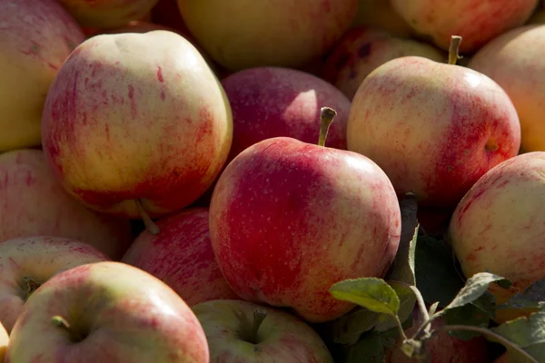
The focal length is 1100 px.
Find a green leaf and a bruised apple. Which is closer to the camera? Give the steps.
Green leaf: at (368, 294), depth ≈ 37.3 cm
Bruised apple: at (137, 124), depth ≈ 44.9 cm
Compare the depths: 37.3 < 44.9
Closer to the camera: green leaf
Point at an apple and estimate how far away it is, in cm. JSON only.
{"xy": [302, 223], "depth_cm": 40.7}
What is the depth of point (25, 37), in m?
0.49
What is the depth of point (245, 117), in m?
0.52
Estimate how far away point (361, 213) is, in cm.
41.0
